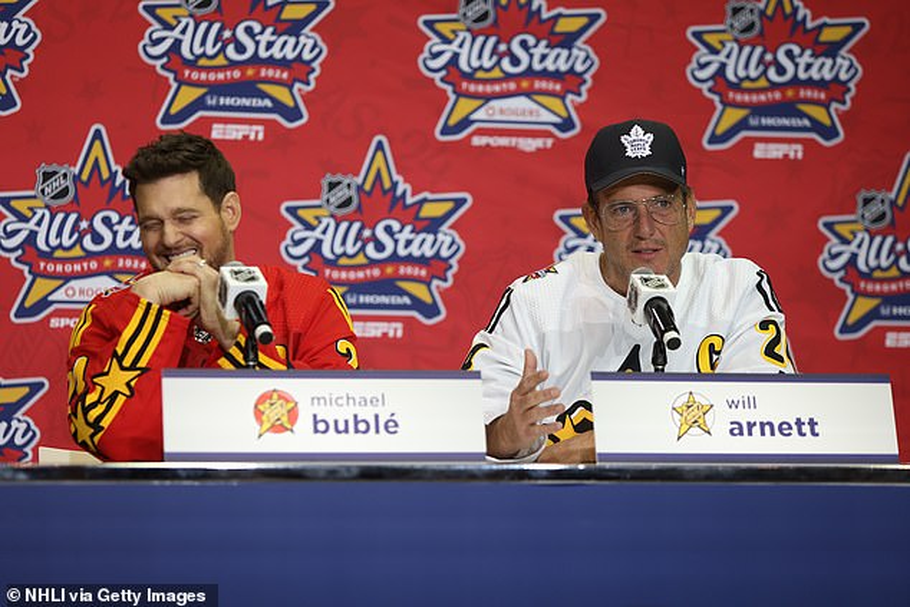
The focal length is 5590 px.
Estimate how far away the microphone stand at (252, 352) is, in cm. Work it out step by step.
Edge pixels: (251, 334), (251, 368)
Physical span parallel to the image plane ≈ 5.2 cm
Span in pixels = 368 - 334 = 34 px
Depth = focal length * physical span / span in pixels = 5590 * 5.2 / 34 = 854.9 cm
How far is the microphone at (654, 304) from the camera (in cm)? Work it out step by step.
Edge pixels: (659, 274), (668, 349)
Physical span parallel to the image plane ≈ 11.7 cm
Span in pixels = sqrt((668 - 659)^2 + (349 - 274)^2) = 76 px
Depth = focal length * physical span / span in pixels = 5590 * 11.7 / 76 = 860.6 cm
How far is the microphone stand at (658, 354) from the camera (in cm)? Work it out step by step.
Edge pixels: (659, 340), (659, 372)
Physical span parallel to the image plane ≈ 5.0 cm
Span in pixels = 372 - 340 = 32 px
Depth = focal length * physical span / span in pixels = 5590 * 5.0 / 32 = 873.4 cm
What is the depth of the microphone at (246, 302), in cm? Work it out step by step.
Edge pixels: (240, 262), (249, 337)
Physical span parallel to the image plane ≈ 11.4 cm
Span in pixels = sqrt((249 - 240)^2 + (337 - 262)^2) = 76 px
Depth = focal length * physical span / span in pixels = 5590 * 11.4 / 76 = 838.5 cm
